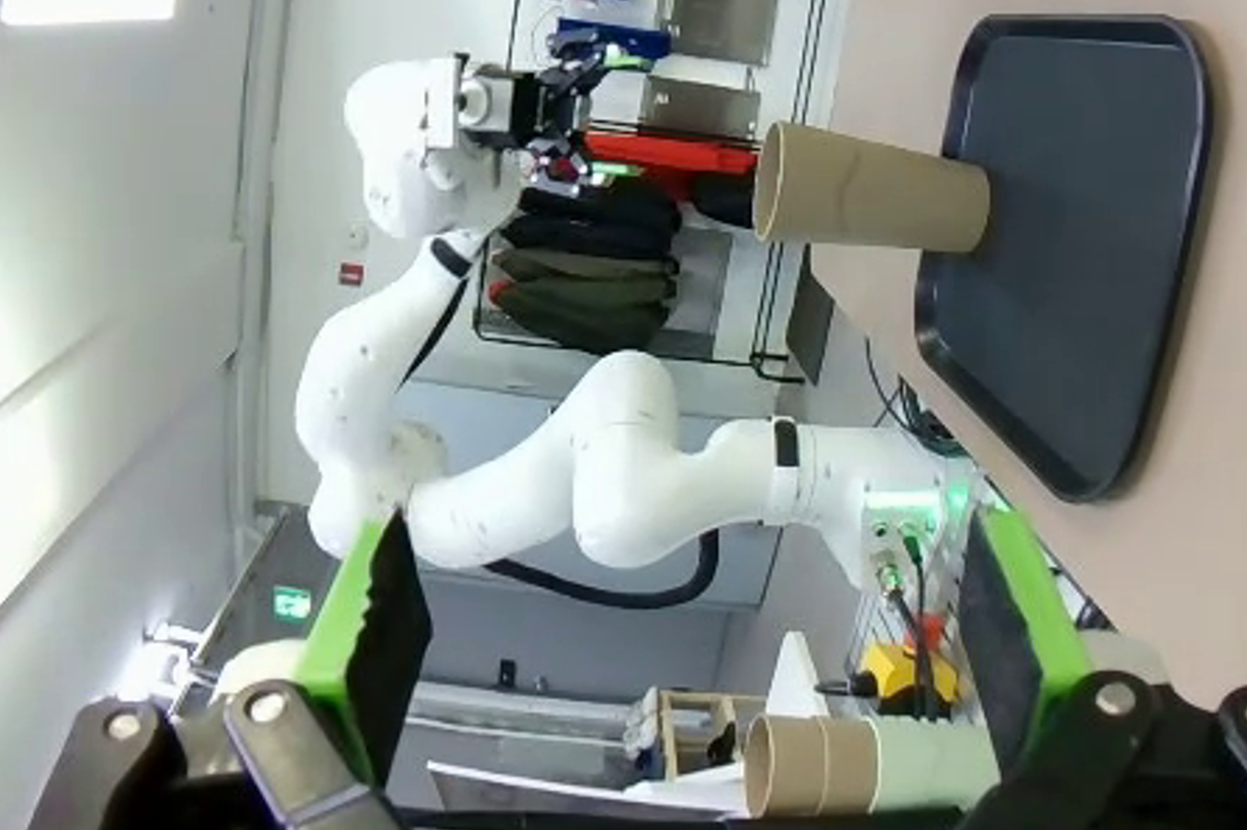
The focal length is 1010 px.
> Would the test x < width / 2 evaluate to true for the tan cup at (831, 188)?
no
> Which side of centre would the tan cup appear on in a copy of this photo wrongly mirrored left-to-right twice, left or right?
right
